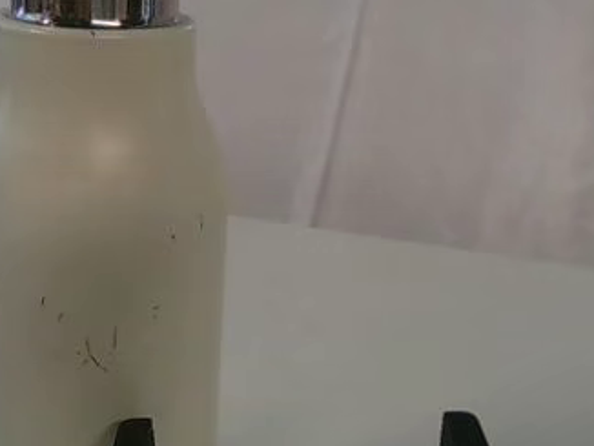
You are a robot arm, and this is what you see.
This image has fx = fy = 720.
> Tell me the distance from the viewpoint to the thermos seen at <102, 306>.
around 142 mm
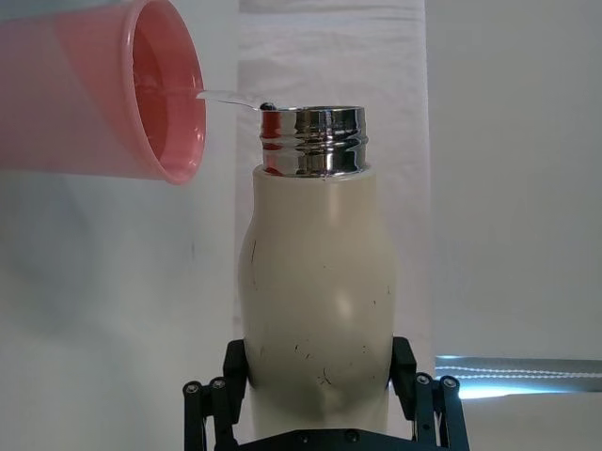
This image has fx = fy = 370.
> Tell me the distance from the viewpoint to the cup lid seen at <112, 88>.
around 114 mm
